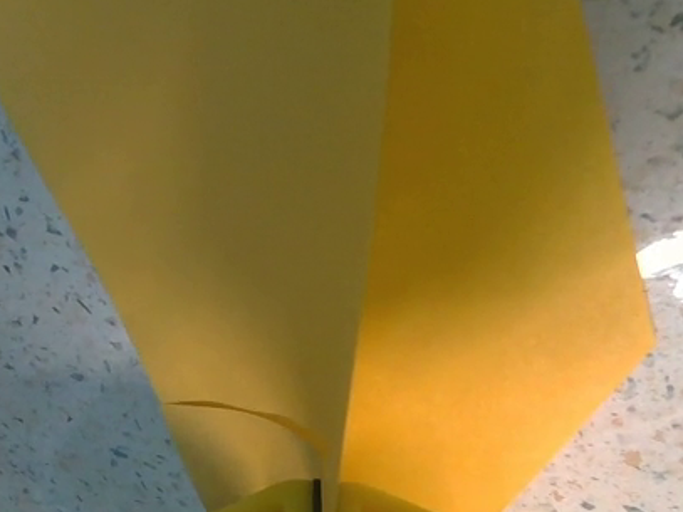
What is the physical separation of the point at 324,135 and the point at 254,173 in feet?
0.048

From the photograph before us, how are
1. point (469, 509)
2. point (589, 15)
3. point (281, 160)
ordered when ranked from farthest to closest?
point (469, 509)
point (281, 160)
point (589, 15)

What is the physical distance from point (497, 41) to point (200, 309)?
0.074 m

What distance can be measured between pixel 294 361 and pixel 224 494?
54mm

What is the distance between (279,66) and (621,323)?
0.062 m

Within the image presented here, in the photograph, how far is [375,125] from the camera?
0.092 m

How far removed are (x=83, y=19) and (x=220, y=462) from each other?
3.89 inches

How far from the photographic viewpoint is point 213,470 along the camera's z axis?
0.153 meters

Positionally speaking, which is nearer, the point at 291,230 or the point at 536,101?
the point at 536,101

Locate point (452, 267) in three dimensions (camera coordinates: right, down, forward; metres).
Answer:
(0.017, 0.002, 0.099)

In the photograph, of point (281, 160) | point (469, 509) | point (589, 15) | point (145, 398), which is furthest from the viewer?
point (145, 398)

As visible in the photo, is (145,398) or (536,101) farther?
(145,398)

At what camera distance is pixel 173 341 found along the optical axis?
0.442ft

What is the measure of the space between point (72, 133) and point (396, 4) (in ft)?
0.208

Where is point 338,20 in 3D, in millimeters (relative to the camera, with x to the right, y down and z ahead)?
(-1, -31, 87)

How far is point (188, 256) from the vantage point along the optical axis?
11.9 centimetres

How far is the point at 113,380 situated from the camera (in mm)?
153

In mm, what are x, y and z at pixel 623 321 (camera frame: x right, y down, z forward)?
(41, 10, 97)

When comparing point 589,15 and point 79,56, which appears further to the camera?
point 79,56

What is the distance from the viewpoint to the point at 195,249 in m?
0.118

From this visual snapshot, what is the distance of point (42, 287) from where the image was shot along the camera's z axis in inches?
5.62

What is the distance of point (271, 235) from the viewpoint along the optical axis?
0.110 m

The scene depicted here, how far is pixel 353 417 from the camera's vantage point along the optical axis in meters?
0.121
